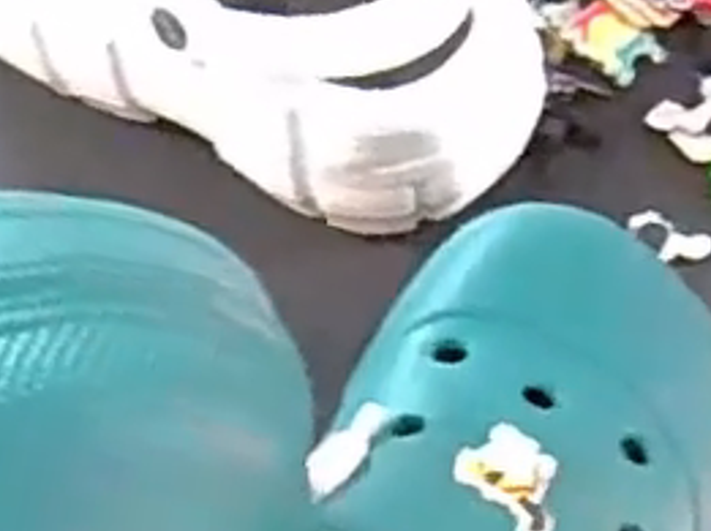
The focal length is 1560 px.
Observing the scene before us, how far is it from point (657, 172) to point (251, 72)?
14.4cm

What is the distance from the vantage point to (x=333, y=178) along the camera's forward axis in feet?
1.545

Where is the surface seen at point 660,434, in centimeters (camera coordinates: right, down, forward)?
(7.0, 3.9, 35.4)

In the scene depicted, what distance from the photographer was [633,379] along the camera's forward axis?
0.361 m

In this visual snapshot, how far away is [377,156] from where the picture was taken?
464 millimetres

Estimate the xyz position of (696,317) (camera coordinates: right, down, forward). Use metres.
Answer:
(0.085, 0.013, 0.388)

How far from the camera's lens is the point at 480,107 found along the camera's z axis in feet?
1.559

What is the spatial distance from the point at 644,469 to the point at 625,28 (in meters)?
0.237

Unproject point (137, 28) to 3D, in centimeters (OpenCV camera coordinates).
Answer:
(-6.8, -7.4, 49.1)

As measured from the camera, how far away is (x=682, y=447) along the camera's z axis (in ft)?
1.160

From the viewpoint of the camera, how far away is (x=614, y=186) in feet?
1.687

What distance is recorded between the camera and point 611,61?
0.537 metres

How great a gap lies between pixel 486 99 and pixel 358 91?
44 millimetres

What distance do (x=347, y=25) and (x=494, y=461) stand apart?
0.174 metres

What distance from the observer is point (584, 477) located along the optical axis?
1.103 feet

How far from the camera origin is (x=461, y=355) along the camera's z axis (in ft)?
1.181
